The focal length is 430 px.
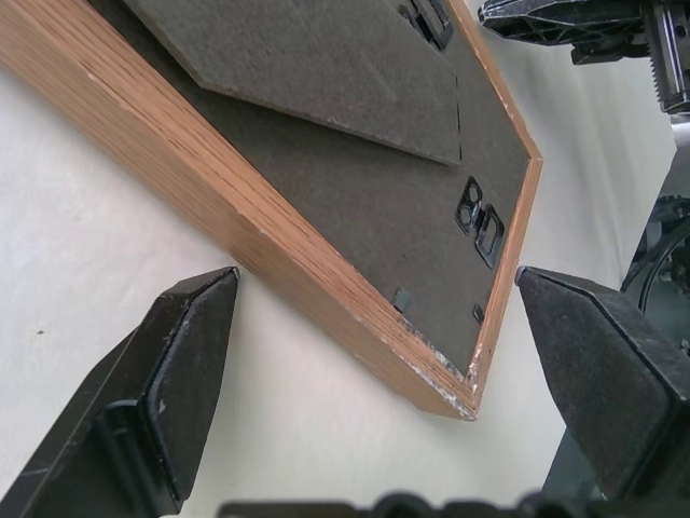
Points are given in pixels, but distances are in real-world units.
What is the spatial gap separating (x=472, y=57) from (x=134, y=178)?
0.145 m

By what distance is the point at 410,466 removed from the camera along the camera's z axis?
14.2 cm

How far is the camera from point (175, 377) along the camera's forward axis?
6.7 cm

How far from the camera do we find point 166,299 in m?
0.079

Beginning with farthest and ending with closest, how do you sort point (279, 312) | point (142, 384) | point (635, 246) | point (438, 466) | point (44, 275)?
point (635, 246) → point (438, 466) → point (279, 312) → point (44, 275) → point (142, 384)

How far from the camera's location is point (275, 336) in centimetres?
11.1

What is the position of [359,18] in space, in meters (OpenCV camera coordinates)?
(0.004, -0.064, 0.112)

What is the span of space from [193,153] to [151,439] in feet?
0.161

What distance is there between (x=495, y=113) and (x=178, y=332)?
16.6cm

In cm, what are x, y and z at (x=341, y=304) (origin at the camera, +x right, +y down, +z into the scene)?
(-0.1, 1.1, 10.2)

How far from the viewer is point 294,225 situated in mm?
95

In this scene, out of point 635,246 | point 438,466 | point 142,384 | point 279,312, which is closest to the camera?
point 142,384

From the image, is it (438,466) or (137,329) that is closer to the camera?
(137,329)

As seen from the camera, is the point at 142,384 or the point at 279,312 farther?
the point at 279,312

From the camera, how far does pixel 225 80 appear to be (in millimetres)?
78

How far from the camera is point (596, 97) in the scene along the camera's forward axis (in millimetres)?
310

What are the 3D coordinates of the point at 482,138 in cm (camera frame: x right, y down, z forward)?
(5.6, -4.9, 17.1)

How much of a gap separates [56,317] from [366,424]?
0.089 m

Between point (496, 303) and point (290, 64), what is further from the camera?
point (496, 303)

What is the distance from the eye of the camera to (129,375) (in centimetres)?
6.3

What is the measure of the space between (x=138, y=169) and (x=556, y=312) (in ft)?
0.299

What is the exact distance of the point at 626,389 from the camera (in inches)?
2.63

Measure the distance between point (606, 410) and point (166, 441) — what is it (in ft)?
0.236
